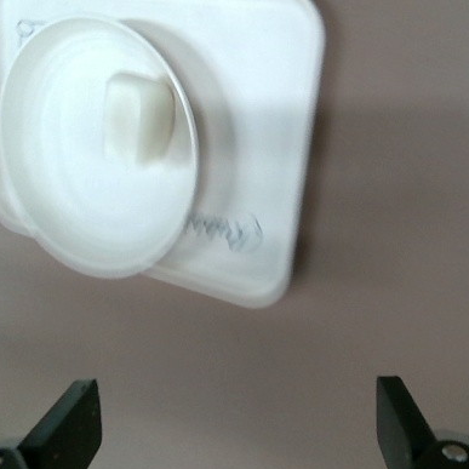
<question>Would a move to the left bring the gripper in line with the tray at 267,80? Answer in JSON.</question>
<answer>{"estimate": false}</answer>
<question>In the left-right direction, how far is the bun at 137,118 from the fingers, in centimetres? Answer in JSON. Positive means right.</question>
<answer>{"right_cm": -8.6}</answer>
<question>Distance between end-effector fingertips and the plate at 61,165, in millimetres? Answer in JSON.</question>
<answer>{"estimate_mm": 316}</answer>
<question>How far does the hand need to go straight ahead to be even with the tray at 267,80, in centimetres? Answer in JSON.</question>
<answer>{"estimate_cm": 17.1}</answer>
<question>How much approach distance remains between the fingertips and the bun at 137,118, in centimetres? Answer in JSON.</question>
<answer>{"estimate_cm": 20.1}</answer>
